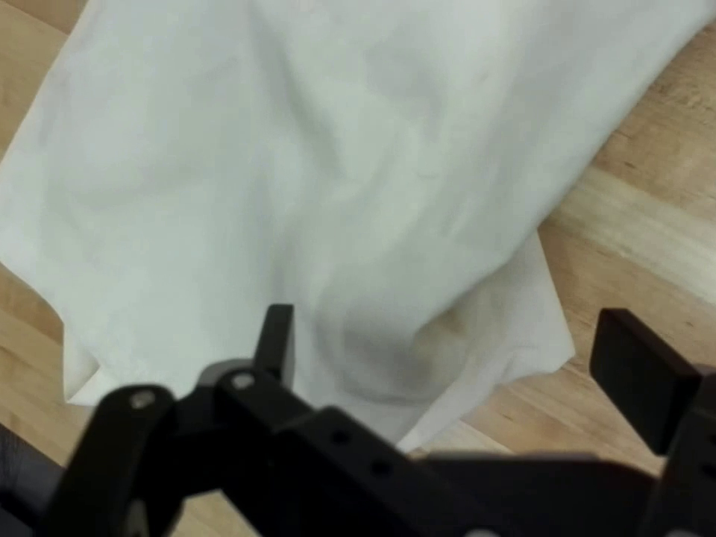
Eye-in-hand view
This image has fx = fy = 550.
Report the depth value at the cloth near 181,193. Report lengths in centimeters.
25.2cm, roughly.
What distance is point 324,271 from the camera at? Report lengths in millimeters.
About 198mm from the camera.
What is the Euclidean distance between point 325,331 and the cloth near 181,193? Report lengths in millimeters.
The distance is about 106mm.
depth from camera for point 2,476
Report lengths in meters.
The depth is 1.963m.
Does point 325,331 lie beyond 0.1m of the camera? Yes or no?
Yes
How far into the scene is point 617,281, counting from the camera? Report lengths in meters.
0.230m, roughly.
